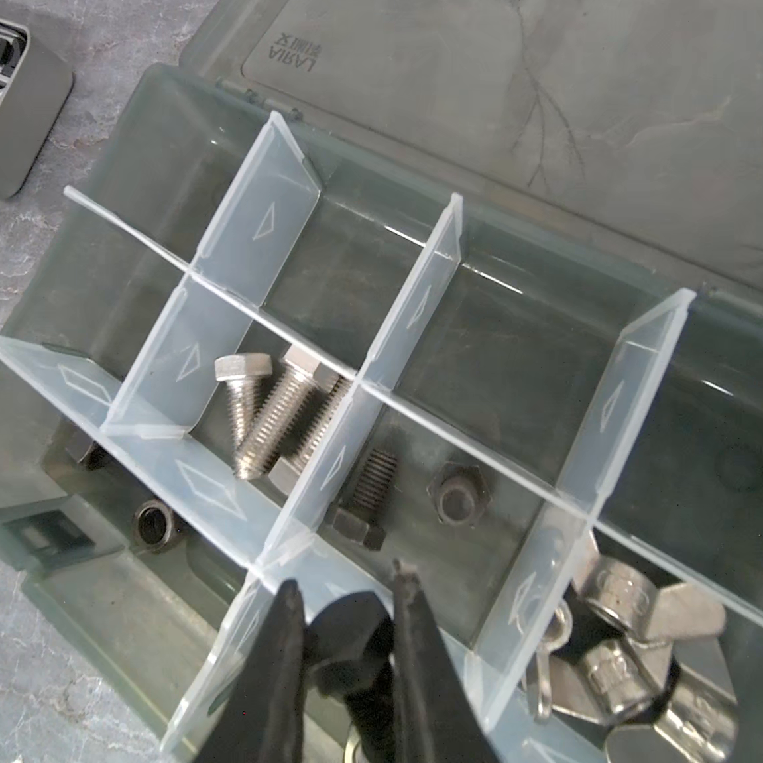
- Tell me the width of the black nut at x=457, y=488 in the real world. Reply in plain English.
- About 2.1 centimeters across.
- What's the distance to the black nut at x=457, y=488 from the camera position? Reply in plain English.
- I'd say 17.0 centimeters.
